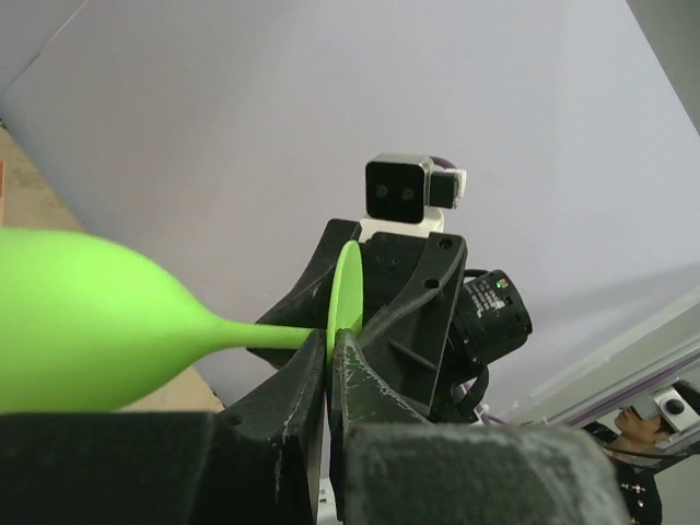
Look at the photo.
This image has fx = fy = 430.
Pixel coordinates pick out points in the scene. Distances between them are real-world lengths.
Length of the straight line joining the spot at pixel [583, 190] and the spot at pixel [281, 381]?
718 mm
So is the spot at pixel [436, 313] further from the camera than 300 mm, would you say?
No
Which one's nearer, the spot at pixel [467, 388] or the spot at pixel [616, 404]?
The spot at pixel [467, 388]
